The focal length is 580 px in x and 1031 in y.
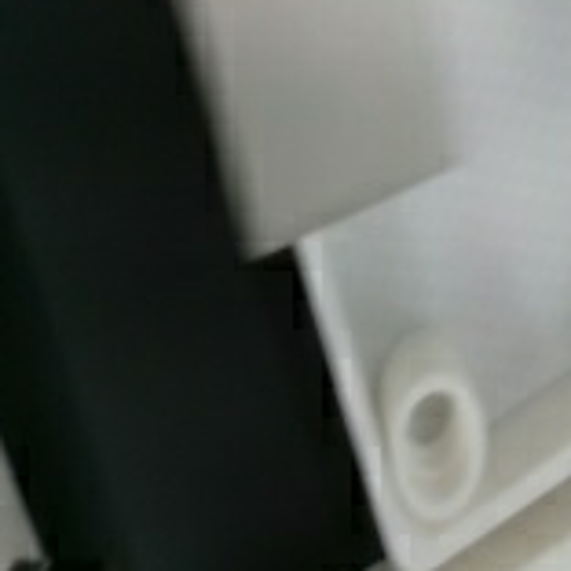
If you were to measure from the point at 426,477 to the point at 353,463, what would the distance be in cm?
3.0

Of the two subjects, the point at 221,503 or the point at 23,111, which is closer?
the point at 23,111

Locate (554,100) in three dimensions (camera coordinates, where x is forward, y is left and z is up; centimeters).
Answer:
(20.5, -9.8, 3.8)

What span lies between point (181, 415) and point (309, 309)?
56mm

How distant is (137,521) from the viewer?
0.240 metres

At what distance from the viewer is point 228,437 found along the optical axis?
232mm

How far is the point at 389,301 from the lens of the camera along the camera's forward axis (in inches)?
8.67

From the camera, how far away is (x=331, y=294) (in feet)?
0.714

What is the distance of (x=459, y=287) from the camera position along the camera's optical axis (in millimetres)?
219

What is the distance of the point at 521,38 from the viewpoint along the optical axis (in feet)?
0.659

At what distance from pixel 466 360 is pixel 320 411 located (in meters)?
0.059

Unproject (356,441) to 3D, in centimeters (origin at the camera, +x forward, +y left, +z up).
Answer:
(21.8, -2.7, -3.3)

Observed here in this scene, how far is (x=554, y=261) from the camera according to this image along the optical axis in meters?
0.216

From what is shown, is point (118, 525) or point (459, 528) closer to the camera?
point (459, 528)

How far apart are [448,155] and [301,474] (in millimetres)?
91

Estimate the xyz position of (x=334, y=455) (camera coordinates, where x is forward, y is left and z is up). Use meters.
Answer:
(0.231, -0.020, -0.039)

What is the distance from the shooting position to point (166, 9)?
202mm

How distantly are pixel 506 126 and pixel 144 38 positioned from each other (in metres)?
0.130

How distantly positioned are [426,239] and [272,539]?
0.094m

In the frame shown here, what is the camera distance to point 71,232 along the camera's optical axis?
0.716ft

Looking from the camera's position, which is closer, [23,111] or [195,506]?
[23,111]
